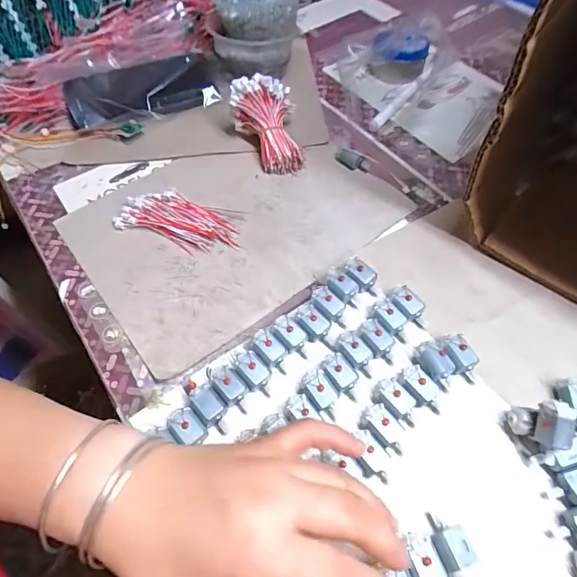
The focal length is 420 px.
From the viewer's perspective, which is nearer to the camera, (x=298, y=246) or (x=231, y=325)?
(x=231, y=325)

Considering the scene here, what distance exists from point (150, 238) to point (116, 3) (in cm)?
34.5

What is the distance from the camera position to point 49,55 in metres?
0.493

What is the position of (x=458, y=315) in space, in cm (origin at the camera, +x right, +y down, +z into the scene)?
(13.6, 2.2, 33.8)

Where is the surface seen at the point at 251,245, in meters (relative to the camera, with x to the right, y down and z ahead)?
(-0.034, -0.040, 0.388)

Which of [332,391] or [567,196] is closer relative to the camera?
[332,391]

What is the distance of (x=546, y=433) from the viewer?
261 millimetres

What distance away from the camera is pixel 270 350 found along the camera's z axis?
31.4 centimetres

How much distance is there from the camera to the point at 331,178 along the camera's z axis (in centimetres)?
43.0

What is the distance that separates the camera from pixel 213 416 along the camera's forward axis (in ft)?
0.943

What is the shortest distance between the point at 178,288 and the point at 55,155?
23.3 centimetres

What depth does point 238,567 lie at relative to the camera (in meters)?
0.176

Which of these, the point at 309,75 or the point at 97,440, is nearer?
the point at 97,440

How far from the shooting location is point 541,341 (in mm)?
326

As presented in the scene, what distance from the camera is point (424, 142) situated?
446mm

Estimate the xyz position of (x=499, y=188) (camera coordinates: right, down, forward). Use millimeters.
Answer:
(188, -89, 377)

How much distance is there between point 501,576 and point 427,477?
6.4cm

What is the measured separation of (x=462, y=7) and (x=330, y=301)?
50.0 cm

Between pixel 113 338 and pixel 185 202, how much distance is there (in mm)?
146

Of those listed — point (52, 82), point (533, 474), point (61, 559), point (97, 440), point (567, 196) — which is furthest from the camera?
point (52, 82)

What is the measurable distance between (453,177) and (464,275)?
12.0 cm

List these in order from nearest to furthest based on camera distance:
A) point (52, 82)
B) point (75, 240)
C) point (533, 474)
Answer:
point (533, 474)
point (75, 240)
point (52, 82)

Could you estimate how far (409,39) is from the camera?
1.595 ft
